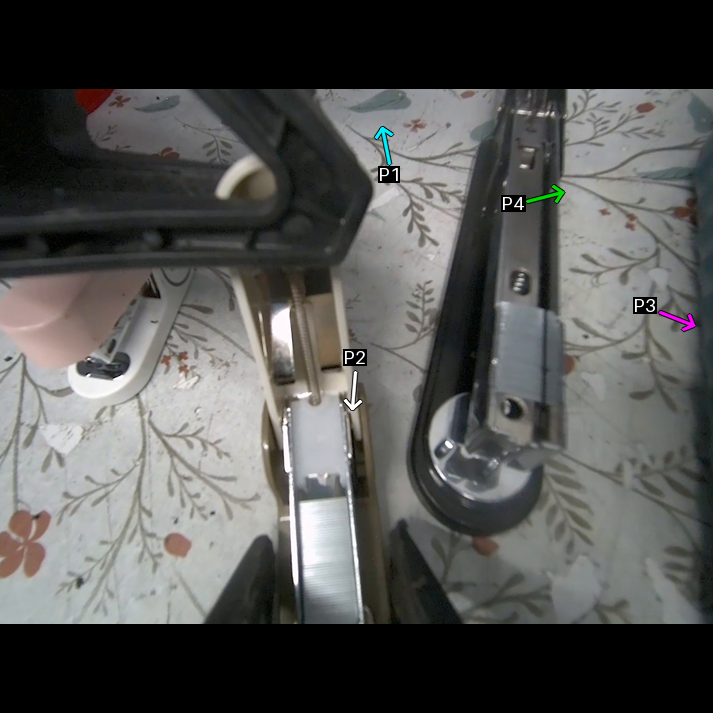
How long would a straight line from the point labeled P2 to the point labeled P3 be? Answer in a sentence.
From the point labeled P2 to the point labeled P3 it is 0.124 m.
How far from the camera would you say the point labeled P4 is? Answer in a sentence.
The z-distance from the camera to the point labeled P4 is 0.159 m.
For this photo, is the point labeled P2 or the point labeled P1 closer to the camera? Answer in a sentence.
The nearer to the camera, of the point labeled P2 and the point labeled P1, is the point labeled P2.
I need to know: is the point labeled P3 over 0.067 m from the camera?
yes
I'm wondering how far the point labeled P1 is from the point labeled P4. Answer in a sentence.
Taking depth into account, the point labeled P4 and the point labeled P1 are 0.091 m apart.
